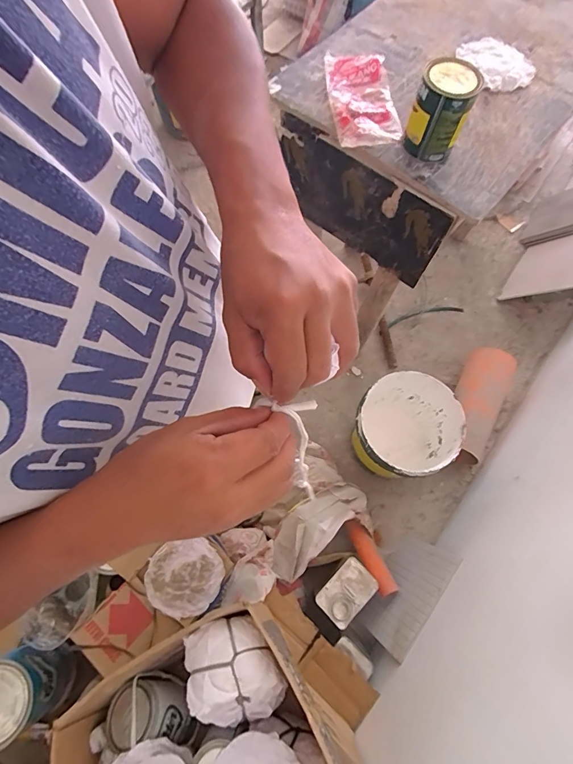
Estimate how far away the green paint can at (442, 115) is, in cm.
73.5
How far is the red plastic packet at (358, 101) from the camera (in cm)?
83.1
